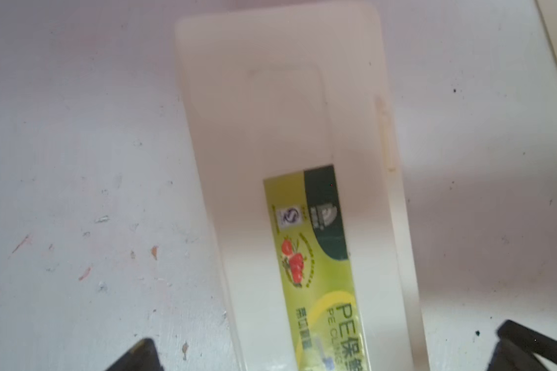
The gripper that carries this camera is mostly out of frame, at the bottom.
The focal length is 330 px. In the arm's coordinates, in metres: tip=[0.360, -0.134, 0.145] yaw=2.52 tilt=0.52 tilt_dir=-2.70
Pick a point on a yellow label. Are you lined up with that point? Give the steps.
Yellow label: pixel (314, 271)
Going straight down, the gripper lands at: (288, 296)
Gap right in the picture ≈ 0.012 m
Gap up in the picture ≈ 0.010 m
Picture right, in the arm's axes = (cos(yaw), sin(yaw)) = (cos(2.52), sin(2.52)) = (-0.813, 0.582)
Picture up, in the arm's axes = (-sin(yaw), cos(yaw)) = (-0.582, -0.813)
Move = gap right · picture right + gap up · picture up = 0.012 · (-0.813, 0.582) + 0.010 · (-0.582, -0.813) = (-0.016, -0.001) m
Target = tip + move = (0.360, -0.134) + (-0.016, -0.001) = (0.344, -0.135) m
Length of the move = √((-0.016)² + (-0.001)²) = 0.016 m
Lined up (within 0.02 m)? 0.016 < 0.02, so yes
